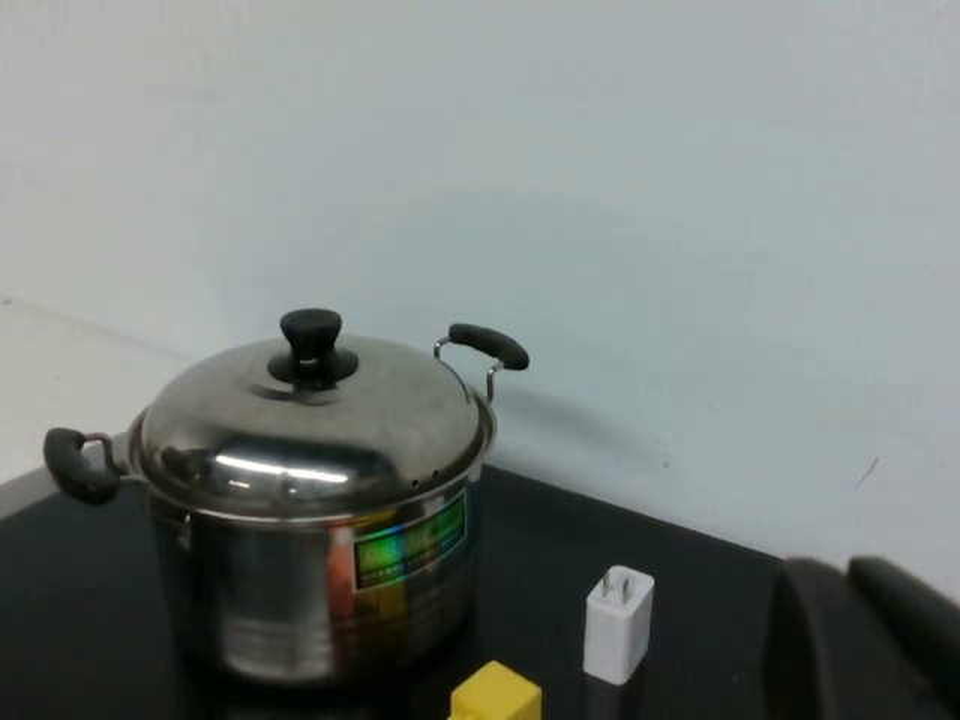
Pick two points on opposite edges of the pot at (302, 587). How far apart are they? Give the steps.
Physical span ≈ 22.8 cm
Opposite edges: (254, 343), (410, 661)
Span in the image = √((410 − 254)² + (661 − 343)²) = 354 px
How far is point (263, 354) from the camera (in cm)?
59.2
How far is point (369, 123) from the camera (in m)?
0.78
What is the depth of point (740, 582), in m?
0.67
